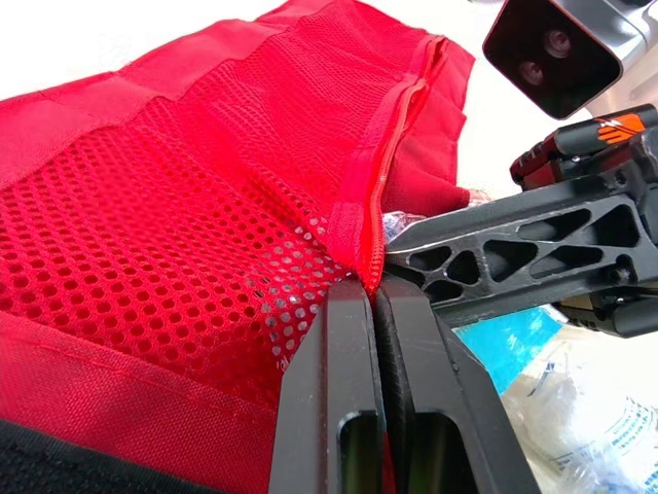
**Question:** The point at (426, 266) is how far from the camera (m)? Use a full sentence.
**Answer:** Along the camera's viewing axis, the point at (426, 266) is 0.098 m out.

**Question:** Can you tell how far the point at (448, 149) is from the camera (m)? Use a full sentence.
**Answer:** Along the camera's viewing axis, the point at (448, 149) is 0.233 m out.

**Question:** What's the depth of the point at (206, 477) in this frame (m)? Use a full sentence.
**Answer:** As far as I can tell, the point at (206, 477) is 0.078 m from the camera.

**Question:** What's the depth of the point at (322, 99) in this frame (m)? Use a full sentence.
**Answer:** The estimated depth of the point at (322, 99) from the camera is 0.175 m.

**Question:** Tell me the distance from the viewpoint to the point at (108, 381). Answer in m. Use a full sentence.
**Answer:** The estimated depth of the point at (108, 381) from the camera is 0.078 m.

